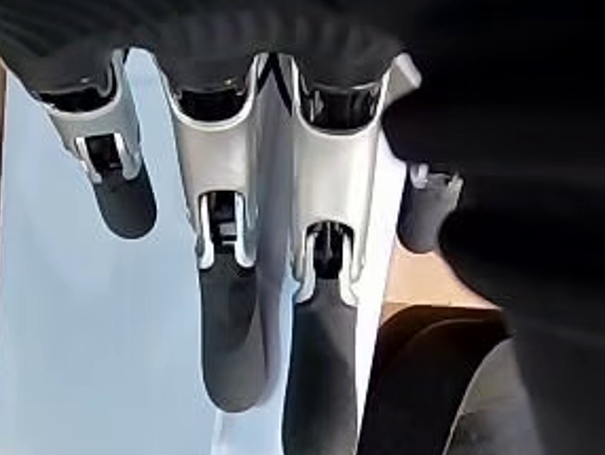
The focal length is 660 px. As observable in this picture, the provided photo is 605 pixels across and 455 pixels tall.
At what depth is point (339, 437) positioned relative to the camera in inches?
5.57

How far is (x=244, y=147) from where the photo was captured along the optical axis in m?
0.125

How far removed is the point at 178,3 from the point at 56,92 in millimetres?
43

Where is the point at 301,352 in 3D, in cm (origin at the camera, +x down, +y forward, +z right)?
(2.7, 14.3, 0.0)

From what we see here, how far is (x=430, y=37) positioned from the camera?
7.0 centimetres

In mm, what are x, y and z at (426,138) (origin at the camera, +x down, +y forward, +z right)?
(-9, 74, 13)

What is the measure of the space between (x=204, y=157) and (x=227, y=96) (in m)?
0.012

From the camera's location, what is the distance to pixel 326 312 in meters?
0.141

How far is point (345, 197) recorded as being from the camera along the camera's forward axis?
12.6 cm

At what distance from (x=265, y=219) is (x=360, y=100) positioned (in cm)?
5.4

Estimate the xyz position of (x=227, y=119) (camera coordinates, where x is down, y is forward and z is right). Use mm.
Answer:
(-19, 128, -14)

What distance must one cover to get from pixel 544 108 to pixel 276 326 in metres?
0.113

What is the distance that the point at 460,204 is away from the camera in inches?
3.06

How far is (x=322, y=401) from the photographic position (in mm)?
141

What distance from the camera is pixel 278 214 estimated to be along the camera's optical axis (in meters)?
0.163

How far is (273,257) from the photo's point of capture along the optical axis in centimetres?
16.5

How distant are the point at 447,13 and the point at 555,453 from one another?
47 mm

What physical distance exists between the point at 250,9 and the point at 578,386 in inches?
2.32
